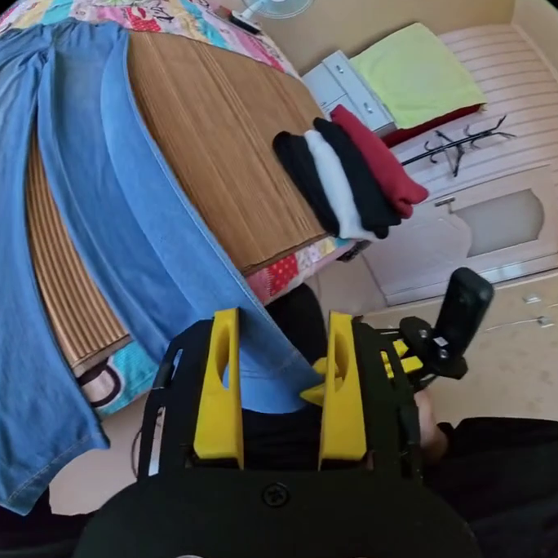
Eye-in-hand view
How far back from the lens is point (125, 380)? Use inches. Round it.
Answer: Looks like 9 in.
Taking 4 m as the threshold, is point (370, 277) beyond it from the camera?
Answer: no
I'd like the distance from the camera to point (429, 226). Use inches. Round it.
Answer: Roughly 77 in.
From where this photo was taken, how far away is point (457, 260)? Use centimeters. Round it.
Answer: 195 cm or so.
